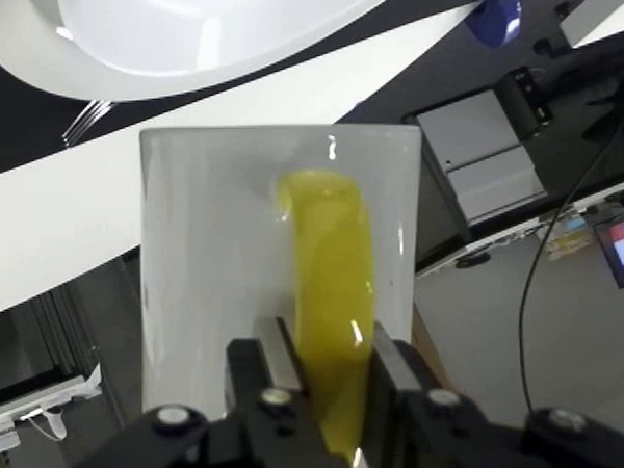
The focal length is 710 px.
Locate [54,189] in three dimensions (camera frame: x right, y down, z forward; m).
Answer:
(-0.182, -0.032, 0.486)

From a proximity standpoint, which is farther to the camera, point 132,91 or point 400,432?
point 132,91

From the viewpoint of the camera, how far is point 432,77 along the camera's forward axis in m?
3.28

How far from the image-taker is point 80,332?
3244mm

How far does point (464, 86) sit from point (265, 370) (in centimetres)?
363.5

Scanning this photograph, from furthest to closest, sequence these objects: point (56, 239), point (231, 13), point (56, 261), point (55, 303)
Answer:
point (55, 303) → point (56, 261) → point (56, 239) → point (231, 13)

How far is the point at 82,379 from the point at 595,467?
2044 millimetres

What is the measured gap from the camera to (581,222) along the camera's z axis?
13.660ft

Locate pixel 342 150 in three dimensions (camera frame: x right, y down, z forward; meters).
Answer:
(0.006, -0.020, 0.174)

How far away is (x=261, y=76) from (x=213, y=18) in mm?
142

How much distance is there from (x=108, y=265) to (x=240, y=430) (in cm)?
343.6

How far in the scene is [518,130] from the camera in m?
3.76

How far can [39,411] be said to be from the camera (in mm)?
2007

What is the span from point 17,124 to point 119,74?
8.6 centimetres

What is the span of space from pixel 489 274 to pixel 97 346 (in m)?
2.23

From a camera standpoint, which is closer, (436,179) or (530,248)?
(436,179)

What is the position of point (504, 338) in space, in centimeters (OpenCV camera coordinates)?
(103.3, 58.4, 415.7)

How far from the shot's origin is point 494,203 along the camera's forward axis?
359.0cm

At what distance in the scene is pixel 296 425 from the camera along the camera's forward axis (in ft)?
0.37

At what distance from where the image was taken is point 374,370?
148 millimetres

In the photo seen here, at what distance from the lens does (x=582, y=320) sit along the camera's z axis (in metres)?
4.22

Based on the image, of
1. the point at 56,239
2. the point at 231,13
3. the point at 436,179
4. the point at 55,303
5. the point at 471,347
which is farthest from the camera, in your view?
the point at 471,347

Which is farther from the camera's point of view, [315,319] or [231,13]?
[231,13]
